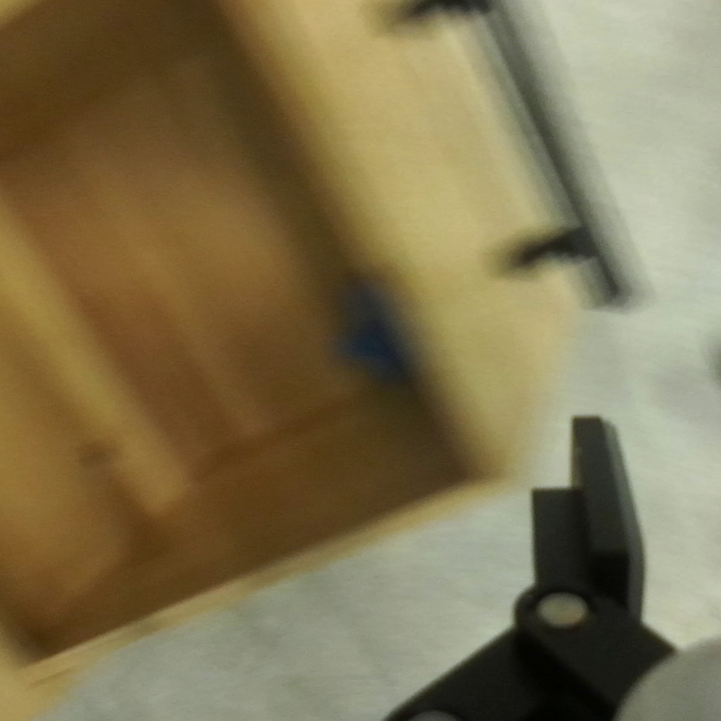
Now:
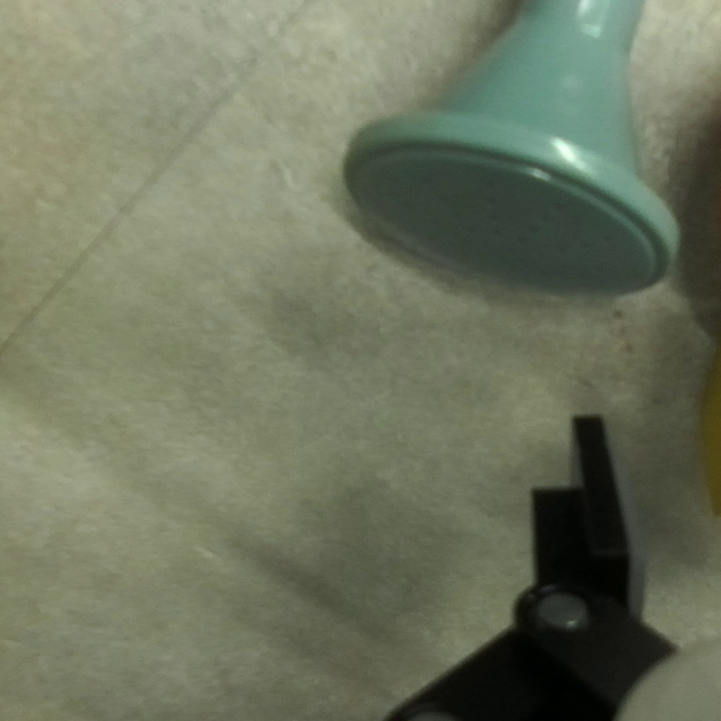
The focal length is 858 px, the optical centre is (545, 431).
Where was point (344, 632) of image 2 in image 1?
hidden
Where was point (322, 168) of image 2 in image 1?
[715, 340]
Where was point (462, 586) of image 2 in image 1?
[654, 541]
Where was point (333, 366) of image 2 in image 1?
[666, 415]
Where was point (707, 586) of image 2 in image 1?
out of view
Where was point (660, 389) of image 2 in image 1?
out of view
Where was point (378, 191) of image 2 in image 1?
out of view
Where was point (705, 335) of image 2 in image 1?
out of view
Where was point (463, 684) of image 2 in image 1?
on the gripper
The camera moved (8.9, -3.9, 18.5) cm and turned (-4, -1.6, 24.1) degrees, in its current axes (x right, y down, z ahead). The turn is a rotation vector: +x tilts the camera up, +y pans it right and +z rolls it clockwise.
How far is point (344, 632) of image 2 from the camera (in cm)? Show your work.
Same point in image 1: hidden, so can't triangulate
Depth ≈ 20.8 cm
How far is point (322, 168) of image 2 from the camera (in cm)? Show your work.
Same point in image 1: (715, 340)
Lens distortion: small
Without the rotation = (715, 340) rotated by (4, 1.6, -24.1) degrees = (676, 212)
Disparity in x = 676 − 322 = 354 px
Pixels from centre = 676 − 545 = 131 px
Depth = (focal length × move right − pixels from centre × move ahead) / disparity = (858 × 8.9 − 131 × 18.5) / 354 = (7636.2 − 2423.5) / 354 = 5212.7 / 354 = 14.7 cm
